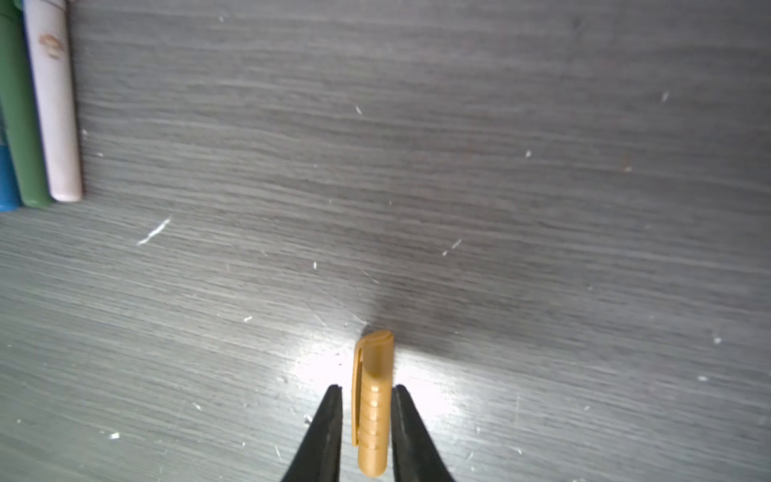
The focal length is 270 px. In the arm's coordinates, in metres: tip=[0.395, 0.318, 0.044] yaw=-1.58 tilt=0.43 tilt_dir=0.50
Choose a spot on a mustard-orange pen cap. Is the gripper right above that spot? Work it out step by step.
Mustard-orange pen cap: pixel (373, 355)
Going straight down, the gripper lands at: (370, 382)
Offset right in the image ≈ 0.001 m
Offset up in the image ≈ 0.009 m
Image right, in the arm's axes = (cos(yaw), sin(yaw)) = (cos(-1.58), sin(-1.58)) = (-0.009, -1.000)
Image up, in the arm's axes = (-sin(yaw), cos(yaw)) = (1.000, -0.009)
Move = offset right * image right + offset up * image up = 0.001 * (-0.009, -1.000) + 0.009 * (1.000, -0.009) = (0.009, -0.001) m
Goal = tip + move = (0.395, 0.318) + (0.009, -0.001) = (0.404, 0.317) m
Distance to move = sqrt(0.009^2 + (-0.001)^2) = 0.009 m
Lined up (within 0.02 m)? 0.009 < 0.02, so yes
